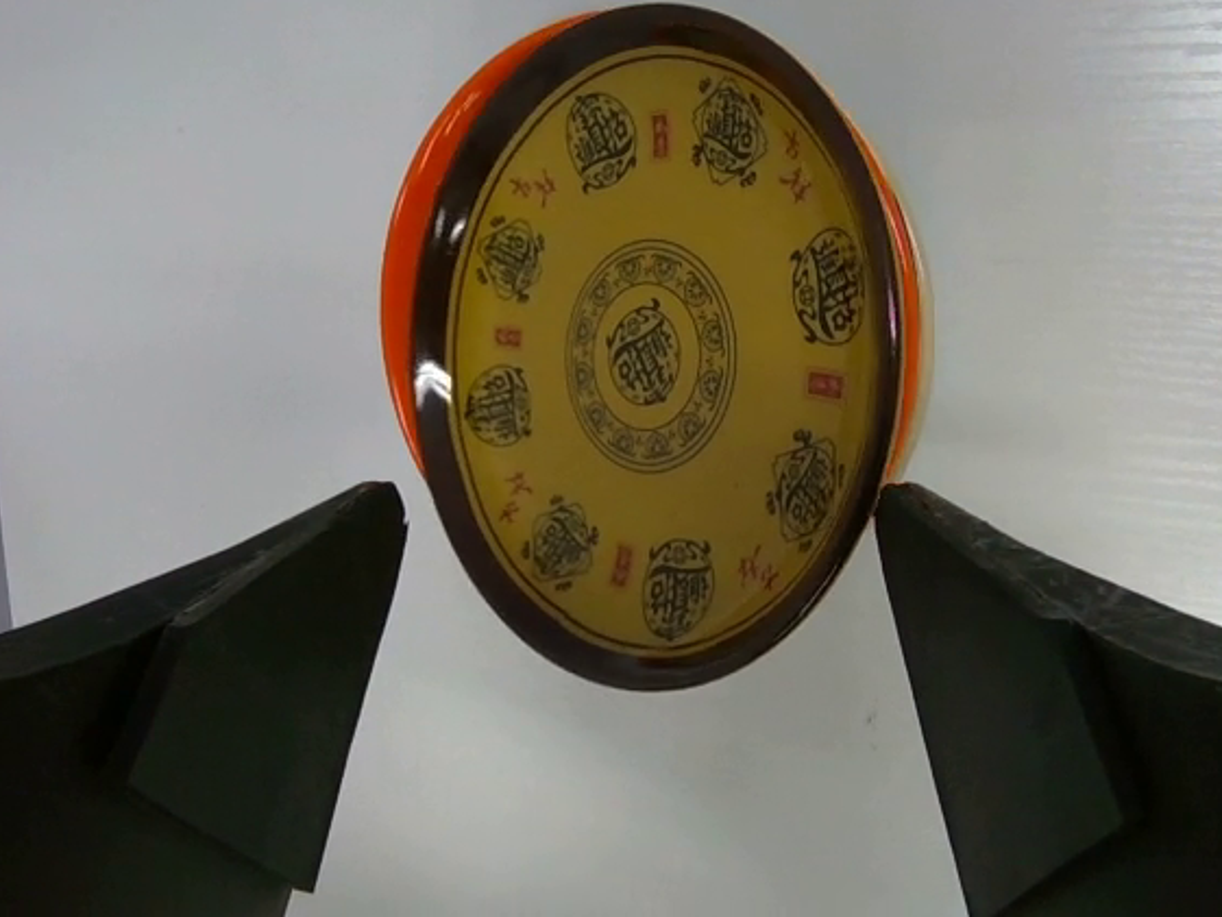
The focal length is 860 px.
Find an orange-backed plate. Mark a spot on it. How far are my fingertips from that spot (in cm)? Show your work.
Where the fingertips would meet: at (632, 499), depth ≈ 14.9 cm
Orange-backed plate: at (650, 351), depth ≈ 21.3 cm
Ahead = object depth - fingertip depth = 21.3 - 14.9 = 6.4 cm
Right of the fingertips ≈ 0.2 cm
Down from the fingertips ≈ -3.0 cm
Straight-line distance = sqrt(ahead^2 + right^2 + down^2) = sqrt(6.4^2 + 0.2^2 + (-3.0)^2) = 7.1 cm
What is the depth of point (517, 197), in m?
0.22
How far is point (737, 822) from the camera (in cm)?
25.3
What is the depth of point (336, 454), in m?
0.31
